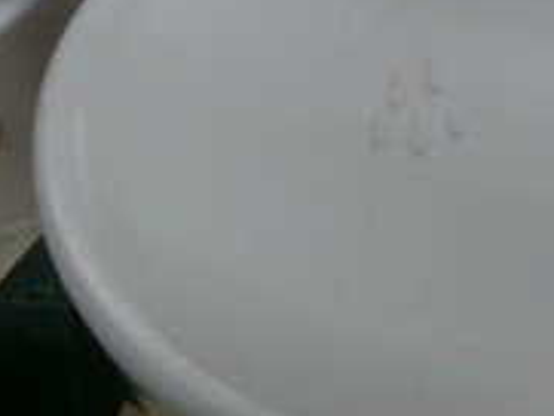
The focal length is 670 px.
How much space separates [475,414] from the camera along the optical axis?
0.058 metres

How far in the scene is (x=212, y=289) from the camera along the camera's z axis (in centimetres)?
6.3

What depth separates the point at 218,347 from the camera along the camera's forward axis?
0.061 meters

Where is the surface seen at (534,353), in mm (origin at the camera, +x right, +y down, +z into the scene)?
(23, 13, 60)

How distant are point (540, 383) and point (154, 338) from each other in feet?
0.114

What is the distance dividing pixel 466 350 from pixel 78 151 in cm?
4.4

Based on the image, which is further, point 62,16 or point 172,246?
point 62,16

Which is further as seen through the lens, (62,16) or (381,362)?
(62,16)

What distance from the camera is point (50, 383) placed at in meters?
0.072

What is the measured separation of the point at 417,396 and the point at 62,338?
37mm

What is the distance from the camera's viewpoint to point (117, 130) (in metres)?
0.071

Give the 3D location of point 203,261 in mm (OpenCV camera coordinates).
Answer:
(-7, 5, 65)

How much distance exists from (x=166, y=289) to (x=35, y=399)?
23 millimetres

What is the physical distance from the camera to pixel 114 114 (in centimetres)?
7.2

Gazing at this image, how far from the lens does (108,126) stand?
0.235 ft

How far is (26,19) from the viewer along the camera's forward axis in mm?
104
